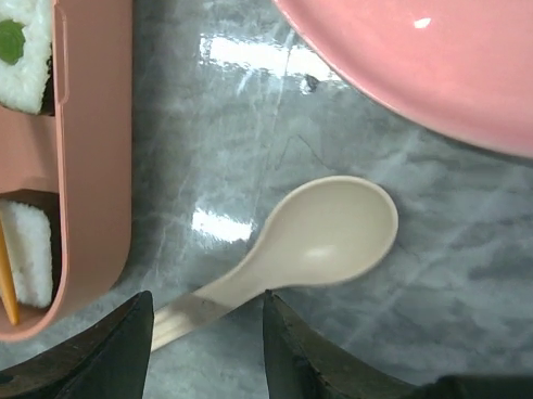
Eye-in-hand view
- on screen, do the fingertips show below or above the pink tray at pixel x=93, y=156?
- Below
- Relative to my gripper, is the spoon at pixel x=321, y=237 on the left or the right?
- Right
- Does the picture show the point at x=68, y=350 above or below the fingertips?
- Below
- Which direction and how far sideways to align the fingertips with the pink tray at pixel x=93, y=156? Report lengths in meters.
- Left 0.036 meters
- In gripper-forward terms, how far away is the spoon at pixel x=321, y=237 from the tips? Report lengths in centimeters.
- 1.2 centimeters
